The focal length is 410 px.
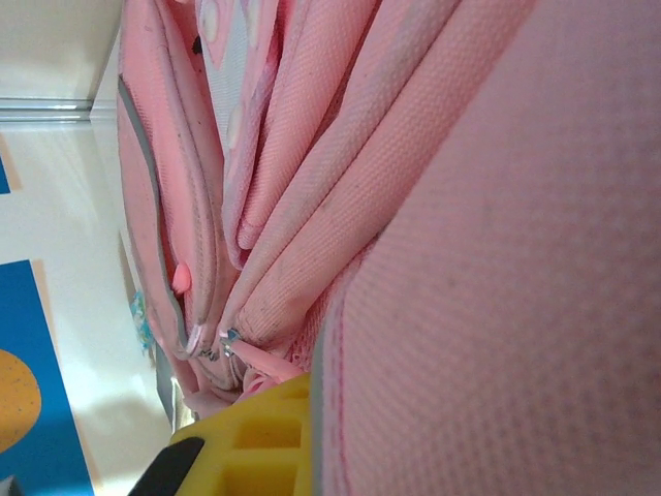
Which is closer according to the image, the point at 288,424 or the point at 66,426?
the point at 288,424

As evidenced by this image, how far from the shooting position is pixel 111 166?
2.077 ft

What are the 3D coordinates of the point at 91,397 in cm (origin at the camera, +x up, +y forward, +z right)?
(-24.5, 66.1, -39.0)

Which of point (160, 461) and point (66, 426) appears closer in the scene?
point (160, 461)

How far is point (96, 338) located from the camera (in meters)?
0.677

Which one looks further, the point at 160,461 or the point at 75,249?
the point at 75,249

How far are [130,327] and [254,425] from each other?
73.1 centimetres

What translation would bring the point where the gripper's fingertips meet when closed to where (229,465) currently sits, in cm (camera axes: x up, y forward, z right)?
(0.2, -3.6, -1.6)

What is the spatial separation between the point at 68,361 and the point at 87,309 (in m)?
0.085

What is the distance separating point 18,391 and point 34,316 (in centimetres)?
11.1

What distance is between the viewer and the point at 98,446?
0.657m

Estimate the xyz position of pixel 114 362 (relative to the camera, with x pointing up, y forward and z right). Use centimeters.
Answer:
(-19.5, 68.8, -36.6)

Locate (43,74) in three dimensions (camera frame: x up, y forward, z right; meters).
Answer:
(0.251, 0.582, -0.412)

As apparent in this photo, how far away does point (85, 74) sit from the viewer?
23.80 inches

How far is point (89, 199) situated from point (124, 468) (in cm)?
45.9

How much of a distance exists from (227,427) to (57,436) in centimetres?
74.1

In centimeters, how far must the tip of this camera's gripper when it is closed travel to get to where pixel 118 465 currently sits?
75.0

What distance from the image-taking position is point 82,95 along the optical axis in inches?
25.89

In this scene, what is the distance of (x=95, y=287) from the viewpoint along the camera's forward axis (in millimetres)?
687

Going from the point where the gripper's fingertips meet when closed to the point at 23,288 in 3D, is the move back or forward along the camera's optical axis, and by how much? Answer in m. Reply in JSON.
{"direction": "forward", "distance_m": 0.533}

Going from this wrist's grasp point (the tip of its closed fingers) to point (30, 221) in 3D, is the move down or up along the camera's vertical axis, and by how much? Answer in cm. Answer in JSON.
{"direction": "up", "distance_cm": 7.6}

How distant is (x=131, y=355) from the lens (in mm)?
705

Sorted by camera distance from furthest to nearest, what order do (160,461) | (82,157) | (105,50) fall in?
(82,157), (105,50), (160,461)

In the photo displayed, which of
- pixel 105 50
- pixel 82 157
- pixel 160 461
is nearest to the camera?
pixel 160 461

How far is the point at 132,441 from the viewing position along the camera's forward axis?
0.687m

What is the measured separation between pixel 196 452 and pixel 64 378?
730 mm

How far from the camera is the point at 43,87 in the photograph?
611mm
